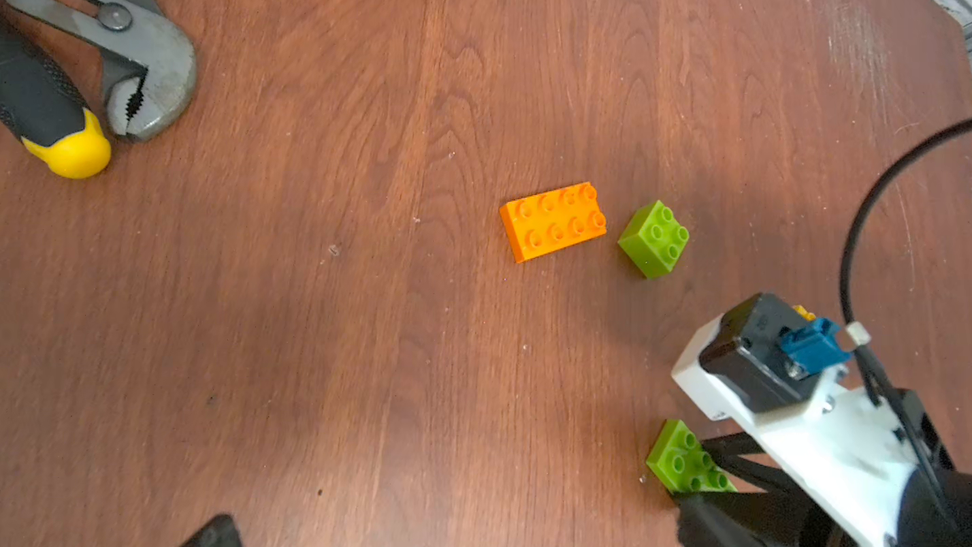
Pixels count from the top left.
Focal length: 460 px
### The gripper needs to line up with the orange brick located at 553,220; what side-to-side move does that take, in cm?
5.0 cm right

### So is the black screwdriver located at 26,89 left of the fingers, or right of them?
left

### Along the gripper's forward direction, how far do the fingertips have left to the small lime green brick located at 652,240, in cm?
19.9 cm

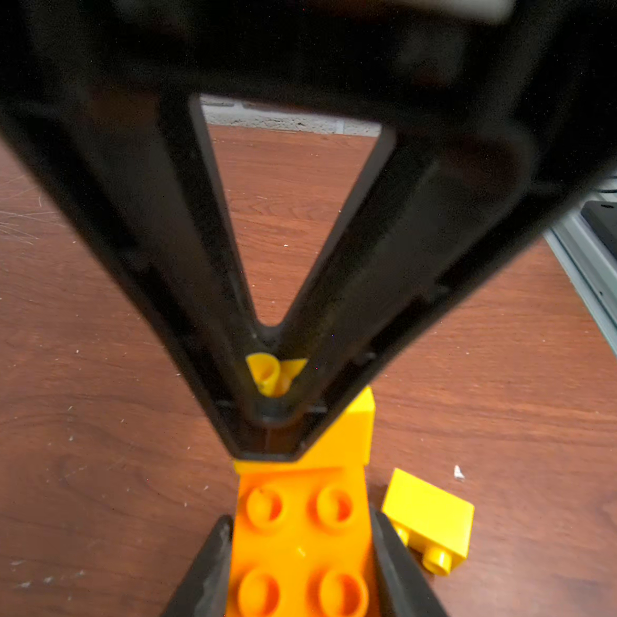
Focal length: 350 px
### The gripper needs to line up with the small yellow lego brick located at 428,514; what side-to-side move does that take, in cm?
4.6 cm right

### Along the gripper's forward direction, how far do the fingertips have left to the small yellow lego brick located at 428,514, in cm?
2.5 cm

